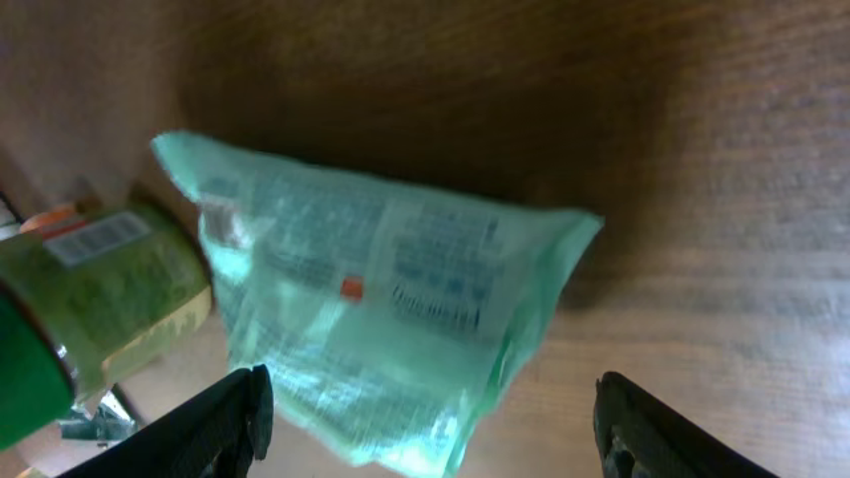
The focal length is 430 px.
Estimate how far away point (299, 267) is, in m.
0.106
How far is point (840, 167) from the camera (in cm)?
7.7
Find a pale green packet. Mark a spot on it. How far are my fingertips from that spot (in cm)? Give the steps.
Where the fingertips would meet: pixel (420, 395), depth ≈ 9.5 cm
Pale green packet: pixel (391, 280), depth ≈ 9.5 cm
Ahead = object depth - fingertip depth = 9.5 - 9.5 = 0.0 cm
Right of the fingertips ≈ -0.6 cm
Down from the fingertips ≈ -2.5 cm
Total distance = sqrt(ahead^2 + right^2 + down^2) = sqrt(0.0^2 + (-0.6)^2 + (-2.5)^2) = 2.6 cm
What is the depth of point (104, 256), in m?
0.161
